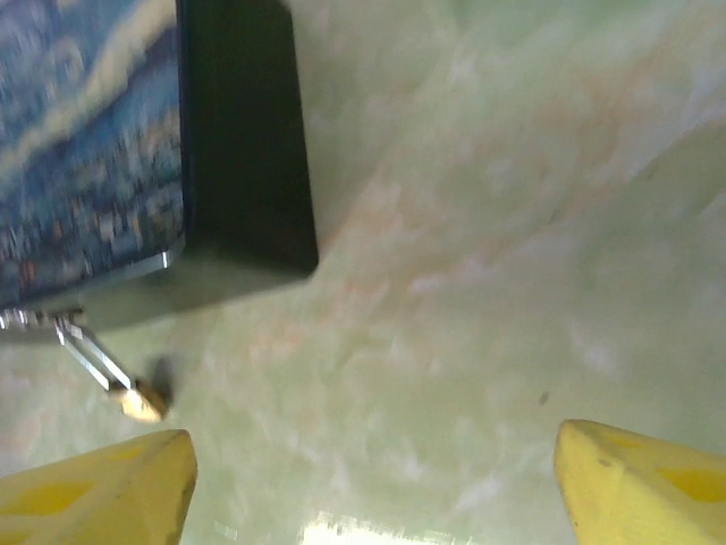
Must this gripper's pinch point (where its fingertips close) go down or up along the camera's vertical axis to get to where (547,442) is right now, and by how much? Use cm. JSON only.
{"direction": "down", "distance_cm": 2.8}

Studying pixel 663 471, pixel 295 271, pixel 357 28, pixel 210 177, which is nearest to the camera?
pixel 663 471

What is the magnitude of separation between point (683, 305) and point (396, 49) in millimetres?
173

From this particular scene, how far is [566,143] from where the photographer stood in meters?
0.18

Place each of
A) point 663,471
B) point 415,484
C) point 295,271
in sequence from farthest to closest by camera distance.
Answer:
point 295,271
point 415,484
point 663,471

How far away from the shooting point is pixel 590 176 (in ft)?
0.57

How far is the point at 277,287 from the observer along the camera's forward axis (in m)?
0.23

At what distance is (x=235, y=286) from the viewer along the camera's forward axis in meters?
0.21

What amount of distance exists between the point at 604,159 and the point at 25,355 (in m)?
0.40

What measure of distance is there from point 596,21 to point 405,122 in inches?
3.51

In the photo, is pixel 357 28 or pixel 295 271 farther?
pixel 357 28

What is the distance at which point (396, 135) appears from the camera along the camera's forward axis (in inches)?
8.53

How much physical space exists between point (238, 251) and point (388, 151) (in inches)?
3.55

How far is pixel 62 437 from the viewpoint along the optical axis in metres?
0.30

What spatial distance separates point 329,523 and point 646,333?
0.520 ft

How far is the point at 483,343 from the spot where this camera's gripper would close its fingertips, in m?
0.10

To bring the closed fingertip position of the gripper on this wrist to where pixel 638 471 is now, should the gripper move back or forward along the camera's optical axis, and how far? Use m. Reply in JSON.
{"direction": "back", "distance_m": 0.025}

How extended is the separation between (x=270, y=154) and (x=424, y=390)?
127 millimetres

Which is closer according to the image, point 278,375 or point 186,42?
point 186,42

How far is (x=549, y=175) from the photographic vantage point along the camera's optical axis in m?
0.18

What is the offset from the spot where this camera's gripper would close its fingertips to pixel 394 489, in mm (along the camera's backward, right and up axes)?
(-100, 10, -58)

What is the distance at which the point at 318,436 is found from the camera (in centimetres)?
21.3

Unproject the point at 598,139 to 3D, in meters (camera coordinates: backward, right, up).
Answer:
(-0.175, 0.093, 0.054)

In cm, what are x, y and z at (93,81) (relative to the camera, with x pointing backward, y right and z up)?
(-18.7, -11.7, 8.2)

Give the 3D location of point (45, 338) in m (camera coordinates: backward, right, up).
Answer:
(-0.296, -0.217, -0.044)

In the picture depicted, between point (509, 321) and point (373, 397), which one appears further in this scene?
point (373, 397)

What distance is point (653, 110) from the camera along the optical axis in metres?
0.17
